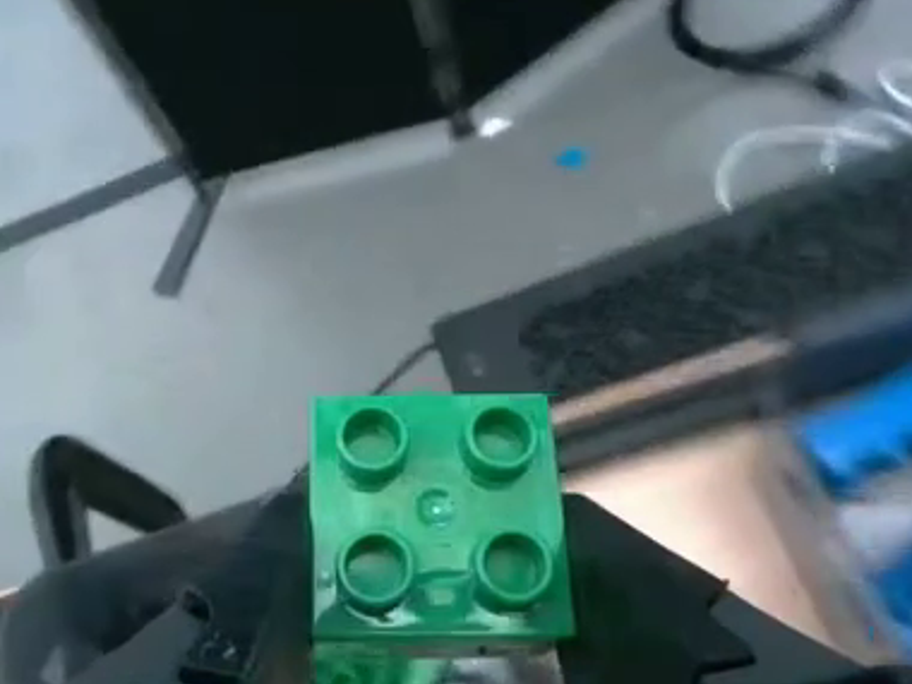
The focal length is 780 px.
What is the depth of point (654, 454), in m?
0.322
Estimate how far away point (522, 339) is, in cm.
65.7
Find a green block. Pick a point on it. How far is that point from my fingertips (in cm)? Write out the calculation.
Where the fingertips would meet: at (414, 548), depth ≈ 11.0 cm
Green block: at (435, 478), depth ≈ 9.9 cm
Forward = object depth - fingertip depth = 9.9 - 11.0 = -1.1 cm
Right of the fingertips ≈ 0.2 cm
Down from the fingertips ≈ -1.1 cm
Distance = sqrt(forward^2 + right^2 + down^2) = sqrt((-1.1)^2 + 0.2^2 + (-1.1)^2) = 1.6 cm
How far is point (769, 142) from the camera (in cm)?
125.1
